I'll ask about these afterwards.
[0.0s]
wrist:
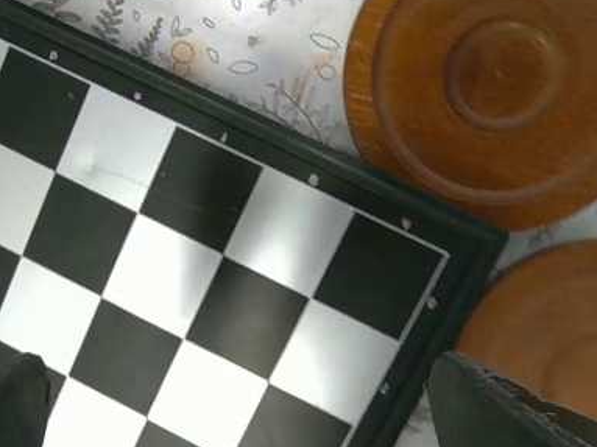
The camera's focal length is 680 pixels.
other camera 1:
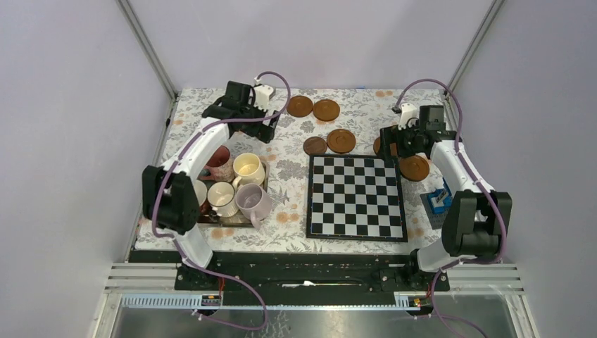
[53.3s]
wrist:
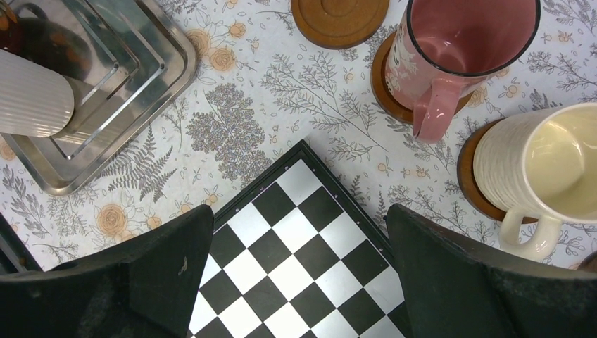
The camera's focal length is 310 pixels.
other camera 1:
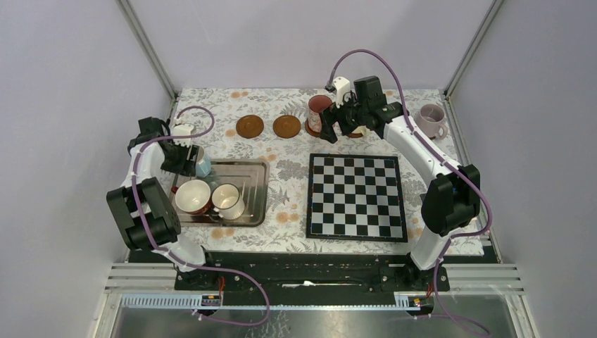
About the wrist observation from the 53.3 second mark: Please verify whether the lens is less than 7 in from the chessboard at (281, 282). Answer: no
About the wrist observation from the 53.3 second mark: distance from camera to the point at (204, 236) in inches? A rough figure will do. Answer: 5 in
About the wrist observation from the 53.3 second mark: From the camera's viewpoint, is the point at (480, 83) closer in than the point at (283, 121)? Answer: yes
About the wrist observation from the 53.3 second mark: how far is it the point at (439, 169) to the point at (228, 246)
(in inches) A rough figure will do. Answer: 10 in
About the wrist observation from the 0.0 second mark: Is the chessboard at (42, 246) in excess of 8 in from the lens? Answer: yes
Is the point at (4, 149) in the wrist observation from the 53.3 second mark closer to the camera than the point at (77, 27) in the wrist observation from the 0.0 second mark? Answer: no
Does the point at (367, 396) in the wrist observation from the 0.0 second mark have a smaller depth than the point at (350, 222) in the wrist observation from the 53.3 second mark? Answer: yes
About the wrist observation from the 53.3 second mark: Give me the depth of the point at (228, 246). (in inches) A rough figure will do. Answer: 13 in
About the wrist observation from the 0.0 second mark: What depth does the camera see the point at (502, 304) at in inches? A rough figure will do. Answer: 10 in
